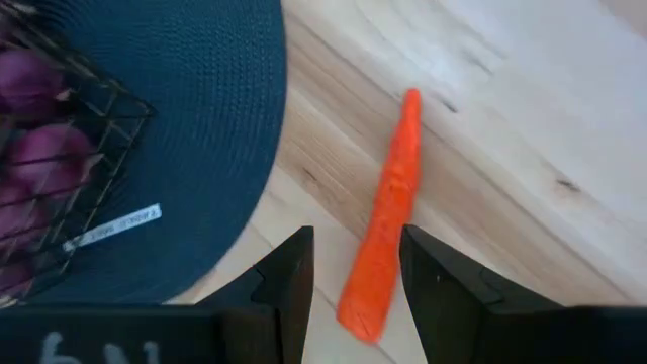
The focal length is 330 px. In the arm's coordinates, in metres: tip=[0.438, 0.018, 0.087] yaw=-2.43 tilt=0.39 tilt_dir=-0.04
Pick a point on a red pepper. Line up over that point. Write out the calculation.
Red pepper: at (393, 216)
Going straight down, the gripper lands at: (385, 205)
Error right in the picture ≈ 0.004 m
Error up in the picture ≈ -0.006 m
Picture right, in the arm's axes = (cos(yaw), sin(yaw)) = (cos(-2.43), sin(-2.43)) = (-0.757, -0.653)
Picture up, in the arm's axes = (-sin(yaw), cos(yaw)) = (0.653, -0.757)
Move = error right · picture right + error up · picture up = 0.004 · (-0.757, -0.653) + (-0.006) · (0.653, -0.757) = (-0.007, 0.002) m
Target = tip + move = (0.438, 0.018) + (-0.007, 0.002) = (0.431, 0.020) m
Length of the move = √((-0.007)² + 0.002²) = 0.007 m
Lined up already (within 0.02 m)? 0.007 < 0.02, so yes
